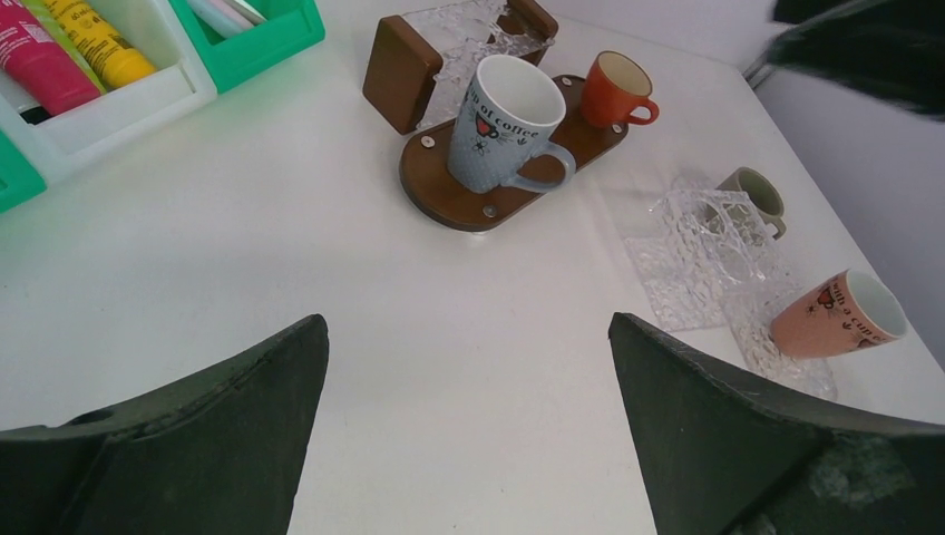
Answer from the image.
the mug at (x=480, y=166) physical width (millimeters)	74
the brown wooden tray at (x=474, y=212) distance from viewpoint (millimeters)	373
the orange cup at (x=619, y=86) width estimate (millimeters)	69
direct distance the brown wooden tray at (x=474, y=212)–the mug at (x=480, y=166) (millimeters)	37
more distant of the orange cup at (x=619, y=86) / the mug at (x=480, y=166)	orange cup
